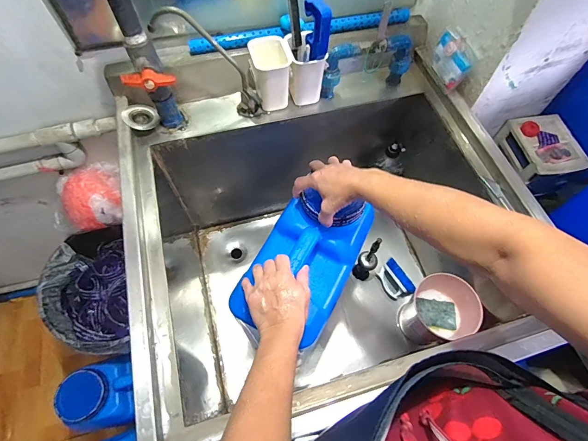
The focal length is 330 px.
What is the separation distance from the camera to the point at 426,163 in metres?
0.853

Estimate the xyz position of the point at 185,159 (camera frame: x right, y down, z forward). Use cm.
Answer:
(-30.8, -17.2, 95.8)

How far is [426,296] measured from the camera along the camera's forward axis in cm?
82.9

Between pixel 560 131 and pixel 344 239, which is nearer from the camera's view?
pixel 344 239

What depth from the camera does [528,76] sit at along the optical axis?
0.693m

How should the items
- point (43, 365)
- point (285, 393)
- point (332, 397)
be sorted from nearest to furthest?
1. point (285, 393)
2. point (332, 397)
3. point (43, 365)

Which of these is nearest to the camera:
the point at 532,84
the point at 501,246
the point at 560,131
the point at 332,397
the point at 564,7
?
the point at 501,246

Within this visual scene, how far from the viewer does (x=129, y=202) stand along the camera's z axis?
0.572 meters

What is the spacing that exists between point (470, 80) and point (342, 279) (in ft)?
1.662

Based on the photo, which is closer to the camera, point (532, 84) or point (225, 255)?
point (532, 84)

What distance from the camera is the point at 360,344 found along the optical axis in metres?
0.869

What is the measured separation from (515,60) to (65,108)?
0.934m

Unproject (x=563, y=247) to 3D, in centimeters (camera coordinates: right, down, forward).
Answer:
(23.7, 2.4, 28.9)

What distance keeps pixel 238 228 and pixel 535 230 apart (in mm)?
811

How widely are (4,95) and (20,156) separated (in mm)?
176

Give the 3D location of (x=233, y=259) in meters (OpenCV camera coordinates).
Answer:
(-0.175, 0.113, 0.963)

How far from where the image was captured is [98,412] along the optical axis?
0.827m

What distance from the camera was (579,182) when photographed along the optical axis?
84.3cm

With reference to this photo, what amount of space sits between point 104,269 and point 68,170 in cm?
26.7

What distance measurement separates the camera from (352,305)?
0.911 meters

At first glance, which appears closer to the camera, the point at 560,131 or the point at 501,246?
the point at 501,246

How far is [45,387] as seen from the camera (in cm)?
116.5

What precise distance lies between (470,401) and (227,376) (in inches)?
26.77
